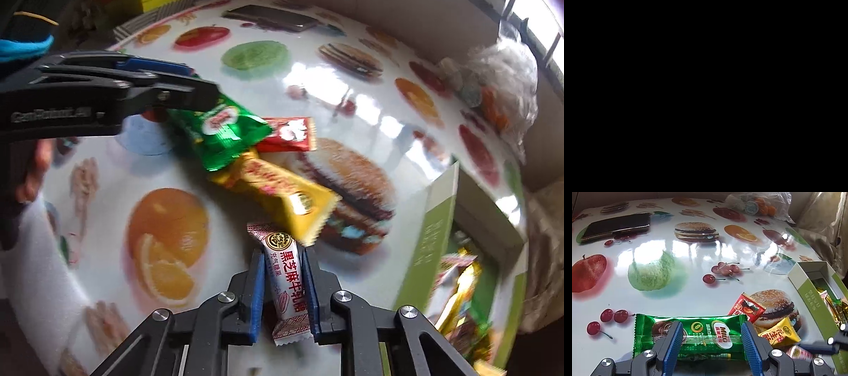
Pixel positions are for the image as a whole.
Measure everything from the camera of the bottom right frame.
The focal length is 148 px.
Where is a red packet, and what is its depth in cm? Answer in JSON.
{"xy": [746, 308], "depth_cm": 17.9}
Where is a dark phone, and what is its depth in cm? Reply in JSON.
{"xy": [615, 226], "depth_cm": 24.5}
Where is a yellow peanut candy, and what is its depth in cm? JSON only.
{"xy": [779, 334], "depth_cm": 15.7}
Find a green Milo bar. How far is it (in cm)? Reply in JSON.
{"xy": [702, 337], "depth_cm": 14.3}
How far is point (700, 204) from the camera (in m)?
0.391
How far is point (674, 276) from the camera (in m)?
0.205
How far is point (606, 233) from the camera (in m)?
0.230
